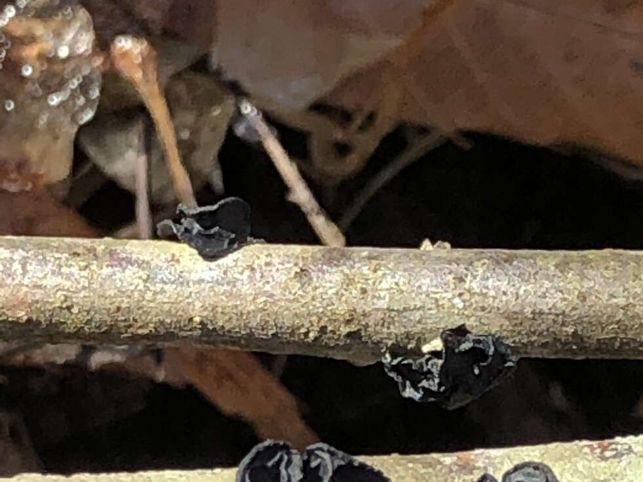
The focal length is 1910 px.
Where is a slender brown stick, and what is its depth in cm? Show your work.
Location: (155, 103)
Endpoints: (126, 36), (192, 206)
Size in pixels = sqrt((192 - 126)**2 + (206 - 36)**2) = 182 px
True size ~ 2.9 cm
Depth = focal length * true size / size in pixels = 1910 * 2.9 / 182 = 30.4 cm
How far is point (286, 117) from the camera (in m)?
0.320
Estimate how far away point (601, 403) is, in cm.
35.1
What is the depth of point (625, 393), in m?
0.351
